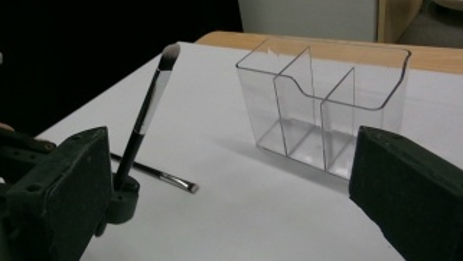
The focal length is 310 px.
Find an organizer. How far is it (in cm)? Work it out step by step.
Location: (348, 69)
Endpoints: (315, 167), (325, 40)
Apparent size = √((325 - 315)² + (167 - 40)²) = 127 px
True size ≈ 11.7 cm
Distance from the camera = focal length × true size / apparent size = 310 × 11.7 / 127 = 28.6 cm
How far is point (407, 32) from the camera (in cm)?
159.0
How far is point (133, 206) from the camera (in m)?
0.199
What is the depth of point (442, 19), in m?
1.593
